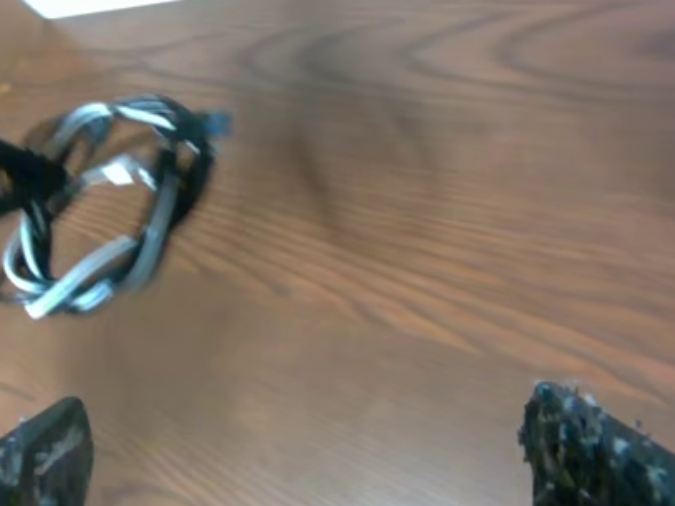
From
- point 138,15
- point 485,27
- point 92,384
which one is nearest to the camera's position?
point 485,27

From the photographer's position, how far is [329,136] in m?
0.503

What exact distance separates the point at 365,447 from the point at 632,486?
32.8 centimetres

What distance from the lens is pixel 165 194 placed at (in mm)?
250

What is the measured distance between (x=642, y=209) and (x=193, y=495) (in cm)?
39.0

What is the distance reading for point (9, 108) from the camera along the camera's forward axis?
0.824 m

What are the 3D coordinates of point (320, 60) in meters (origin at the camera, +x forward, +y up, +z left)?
(0.546, 0.195, 0.018)

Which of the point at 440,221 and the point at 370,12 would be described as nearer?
the point at 440,221

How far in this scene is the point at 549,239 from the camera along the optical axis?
381 mm

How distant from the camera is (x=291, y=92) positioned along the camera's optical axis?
0.548 m

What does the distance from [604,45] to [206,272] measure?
1.246 ft

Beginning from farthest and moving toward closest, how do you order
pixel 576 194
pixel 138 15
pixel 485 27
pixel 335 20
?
1. pixel 138 15
2. pixel 335 20
3. pixel 485 27
4. pixel 576 194

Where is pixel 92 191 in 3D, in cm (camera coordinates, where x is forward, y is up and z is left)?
(63.7, 7.5, 30.2)

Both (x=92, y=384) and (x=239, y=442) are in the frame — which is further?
(x=92, y=384)

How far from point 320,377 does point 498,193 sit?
193 mm

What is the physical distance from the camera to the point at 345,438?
39.0 cm

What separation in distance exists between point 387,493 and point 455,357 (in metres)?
0.102

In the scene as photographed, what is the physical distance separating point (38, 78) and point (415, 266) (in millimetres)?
724

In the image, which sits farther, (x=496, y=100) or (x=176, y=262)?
(x=176, y=262)

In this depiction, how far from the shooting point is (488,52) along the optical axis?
461mm

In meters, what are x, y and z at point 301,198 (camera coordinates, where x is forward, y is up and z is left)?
(0.491, 0.050, 0.034)

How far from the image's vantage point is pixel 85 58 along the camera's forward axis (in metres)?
0.770

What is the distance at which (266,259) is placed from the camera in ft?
1.583
